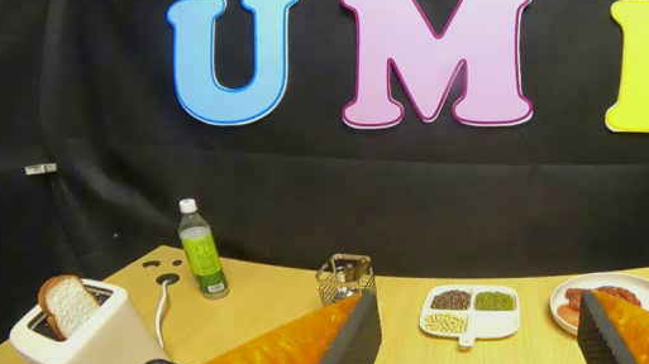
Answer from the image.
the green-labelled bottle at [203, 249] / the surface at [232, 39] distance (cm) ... 48.2
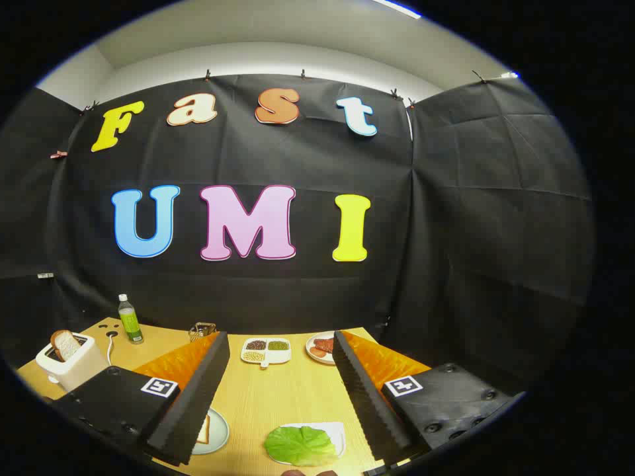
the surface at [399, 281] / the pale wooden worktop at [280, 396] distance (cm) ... 78.9
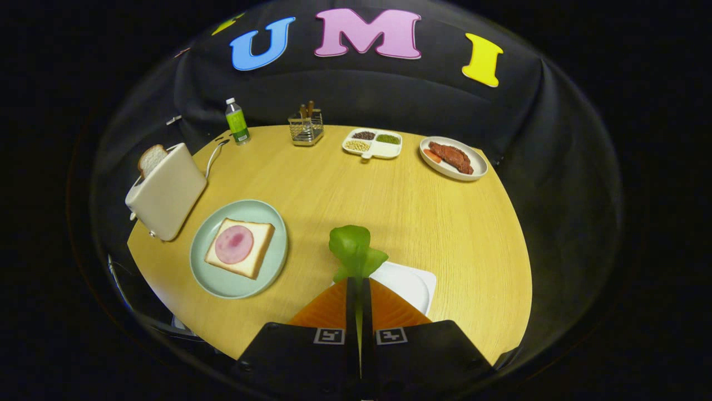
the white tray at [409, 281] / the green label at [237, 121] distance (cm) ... 71.6
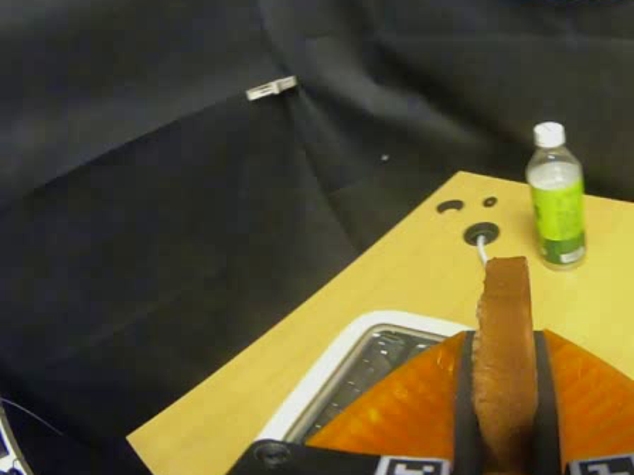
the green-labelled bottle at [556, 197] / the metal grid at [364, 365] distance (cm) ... 30.4
